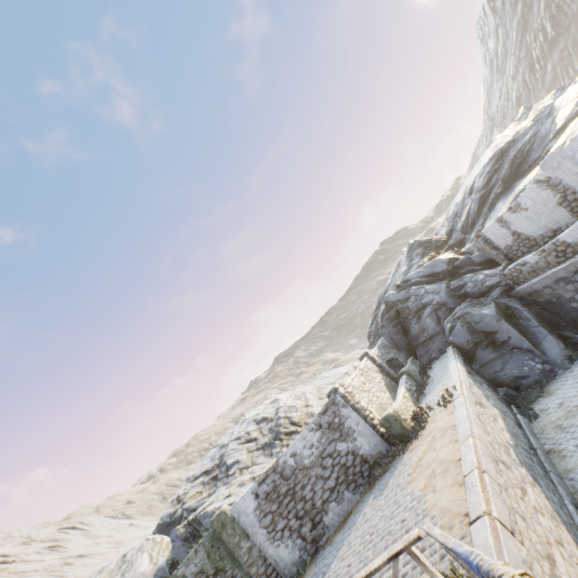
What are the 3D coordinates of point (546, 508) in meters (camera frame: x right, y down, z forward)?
(5.75, 4.90, 7.53)

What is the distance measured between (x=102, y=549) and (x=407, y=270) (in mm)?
54025

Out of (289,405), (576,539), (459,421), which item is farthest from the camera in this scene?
(289,405)

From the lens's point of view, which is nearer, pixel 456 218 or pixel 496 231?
pixel 496 231

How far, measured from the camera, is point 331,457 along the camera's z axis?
12577mm

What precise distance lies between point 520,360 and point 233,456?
1590cm

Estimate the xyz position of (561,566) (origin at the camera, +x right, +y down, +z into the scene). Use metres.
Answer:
(4.65, 4.73, 5.74)

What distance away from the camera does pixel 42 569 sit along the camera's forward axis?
40315 millimetres

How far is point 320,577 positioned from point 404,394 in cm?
791

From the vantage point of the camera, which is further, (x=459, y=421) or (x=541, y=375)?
(x=541, y=375)

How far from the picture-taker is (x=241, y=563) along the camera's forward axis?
11213 millimetres

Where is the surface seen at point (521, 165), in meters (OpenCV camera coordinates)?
(16.55, -8.74, 24.14)

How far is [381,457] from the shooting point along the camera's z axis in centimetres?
1259

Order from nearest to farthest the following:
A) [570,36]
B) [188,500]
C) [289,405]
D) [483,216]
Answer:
[188,500], [289,405], [483,216], [570,36]

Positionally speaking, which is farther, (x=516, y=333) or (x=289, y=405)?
(x=289, y=405)

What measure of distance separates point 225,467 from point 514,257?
19090 mm

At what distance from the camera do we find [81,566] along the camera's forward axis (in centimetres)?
4079

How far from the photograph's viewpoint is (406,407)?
14.2m

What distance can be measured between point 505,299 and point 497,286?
32.8 inches

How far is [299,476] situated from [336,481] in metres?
1.32

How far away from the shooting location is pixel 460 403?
1044 centimetres

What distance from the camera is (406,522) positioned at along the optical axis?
25.9 feet

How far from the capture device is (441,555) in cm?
594
